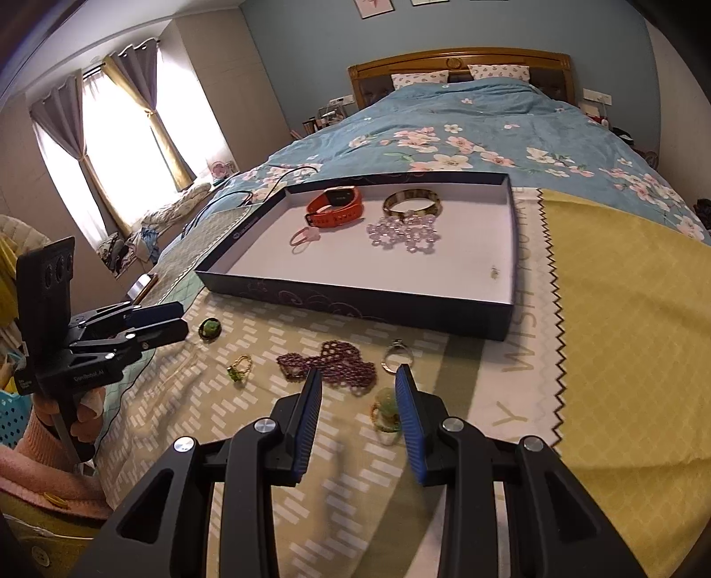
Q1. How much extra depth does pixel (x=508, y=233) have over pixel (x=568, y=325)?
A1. 72mm

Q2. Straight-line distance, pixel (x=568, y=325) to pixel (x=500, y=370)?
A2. 60mm

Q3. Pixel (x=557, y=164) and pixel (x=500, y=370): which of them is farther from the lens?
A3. pixel (x=557, y=164)

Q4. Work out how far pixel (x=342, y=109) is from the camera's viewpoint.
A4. 2054mm

